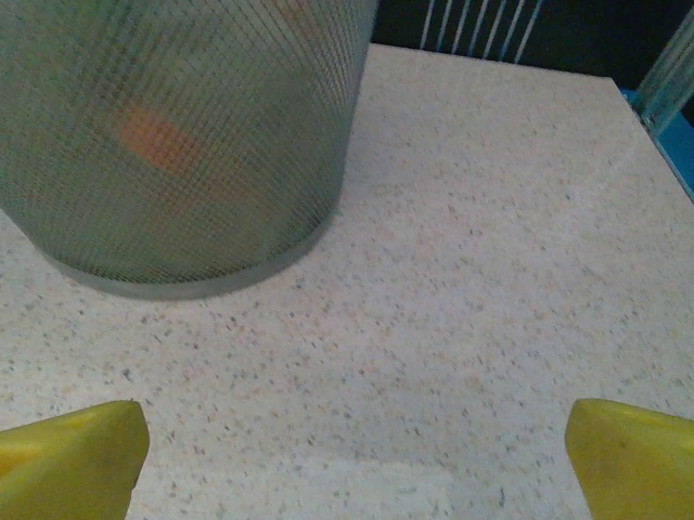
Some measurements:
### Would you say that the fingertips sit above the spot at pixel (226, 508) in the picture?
yes

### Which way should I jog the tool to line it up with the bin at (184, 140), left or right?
left

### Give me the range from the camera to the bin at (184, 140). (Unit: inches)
~6 inches

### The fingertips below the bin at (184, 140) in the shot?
yes

